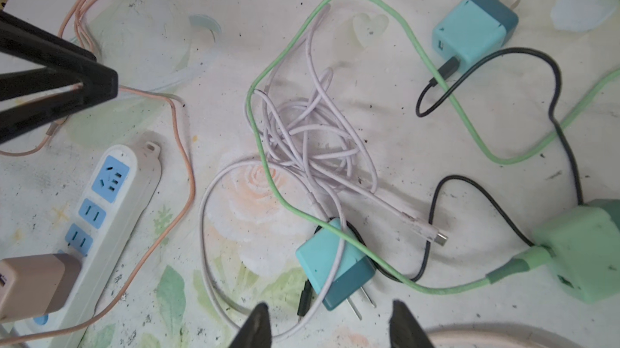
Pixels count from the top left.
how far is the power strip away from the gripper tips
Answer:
10.4 inches
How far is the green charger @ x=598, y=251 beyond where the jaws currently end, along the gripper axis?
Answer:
2.2 inches
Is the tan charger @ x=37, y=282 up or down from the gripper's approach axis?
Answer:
down
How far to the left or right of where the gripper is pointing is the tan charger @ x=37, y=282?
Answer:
left 8.8 inches
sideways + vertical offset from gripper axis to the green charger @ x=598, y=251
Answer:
right 5.9 inches; down 1.1 inches
